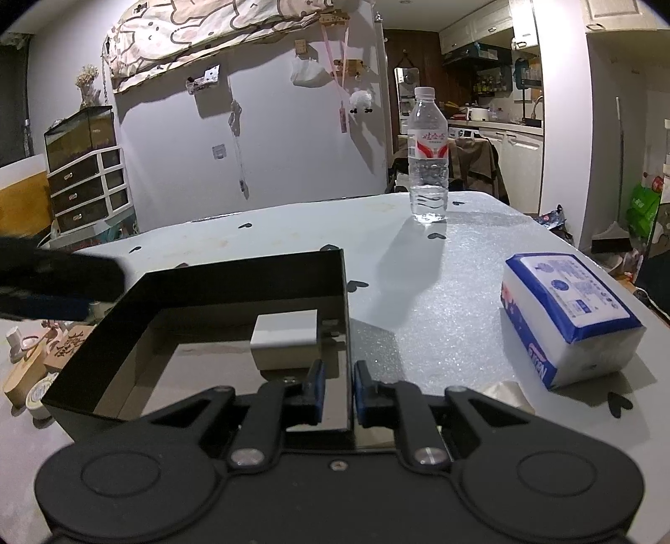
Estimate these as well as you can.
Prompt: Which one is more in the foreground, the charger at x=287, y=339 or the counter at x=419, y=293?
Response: The charger, by the look of it.

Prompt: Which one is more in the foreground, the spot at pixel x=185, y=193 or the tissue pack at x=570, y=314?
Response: The tissue pack at x=570, y=314, by the look of it.

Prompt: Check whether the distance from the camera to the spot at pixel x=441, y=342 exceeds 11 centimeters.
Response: yep

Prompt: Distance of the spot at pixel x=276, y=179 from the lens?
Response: Somewhere near 1.179 meters.

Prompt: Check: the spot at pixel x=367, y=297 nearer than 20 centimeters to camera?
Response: nope

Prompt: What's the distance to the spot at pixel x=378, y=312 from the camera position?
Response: It's about 0.295 meters away.

